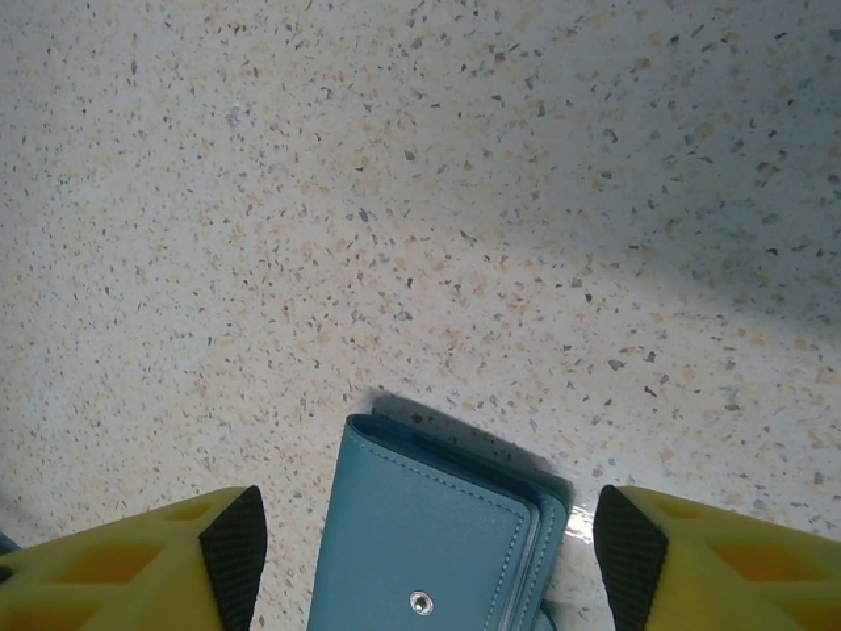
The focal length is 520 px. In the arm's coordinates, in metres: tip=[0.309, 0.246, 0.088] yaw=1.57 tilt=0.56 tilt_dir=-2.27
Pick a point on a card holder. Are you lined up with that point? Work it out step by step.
Card holder: pixel (442, 538)
Where the gripper would land: (537, 403)
Offset right in the image ≈ -0.028 m
Offset up in the image ≈ -0.045 m
Image right, in the arm's axes = (cos(yaw), sin(yaw)) = (cos(1.57), sin(1.57)) = (0.001, 1.000)
Image up, in the arm's axes = (-sin(yaw), cos(yaw)) = (-1.000, 0.001)
Move = offset right × image right + offset up × image up = -0.028 × (0.001, 1.000) + (-0.045) × (-1.000, 0.001) = (0.045, -0.028) m
Target = tip + move = (0.309, 0.246) + (0.045, -0.028) = (0.354, 0.218) m
Distance to move = √(0.045² + (-0.028)²) = 0.053 m
Lined up (within 0.02 m)? 0.053 ≥ 0.02, so no
